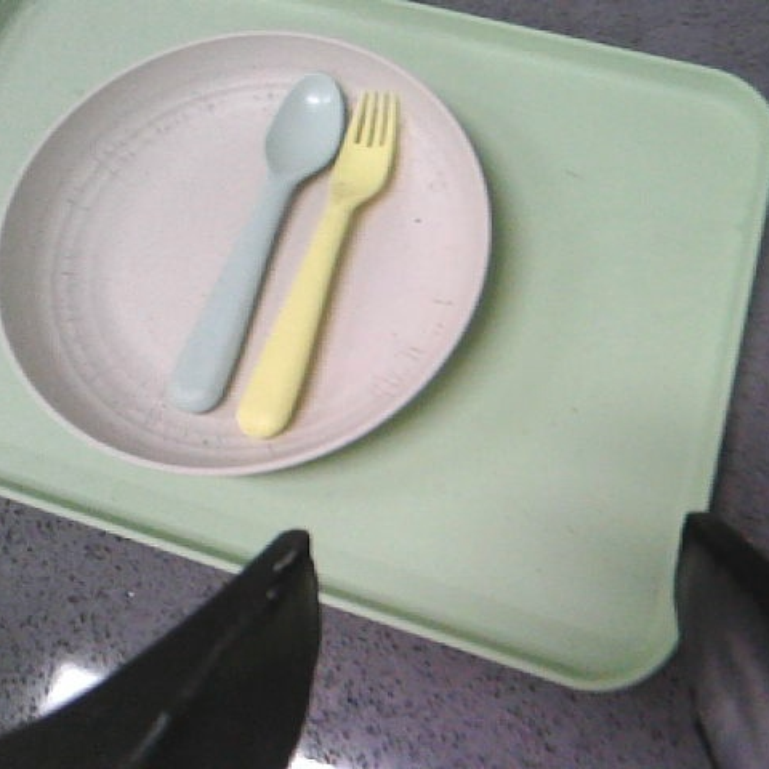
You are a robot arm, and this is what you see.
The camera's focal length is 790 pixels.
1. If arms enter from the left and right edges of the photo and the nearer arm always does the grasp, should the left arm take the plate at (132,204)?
Yes.
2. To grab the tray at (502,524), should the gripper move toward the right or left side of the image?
Right.
